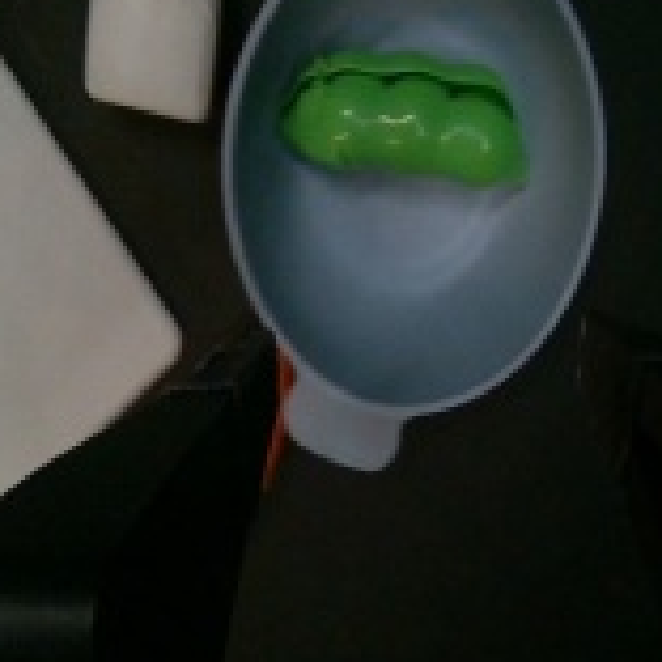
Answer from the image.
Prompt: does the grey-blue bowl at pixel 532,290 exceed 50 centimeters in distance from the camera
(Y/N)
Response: N

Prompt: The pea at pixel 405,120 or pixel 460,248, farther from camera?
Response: Pixel 460,248

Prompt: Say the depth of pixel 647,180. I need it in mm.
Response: Approximately 264 millimeters

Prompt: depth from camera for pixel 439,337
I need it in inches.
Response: Approximately 10.1 inches

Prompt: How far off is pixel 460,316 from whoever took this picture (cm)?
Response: Approximately 25.9 centimeters

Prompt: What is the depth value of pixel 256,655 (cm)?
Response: Approximately 31.4 centimeters

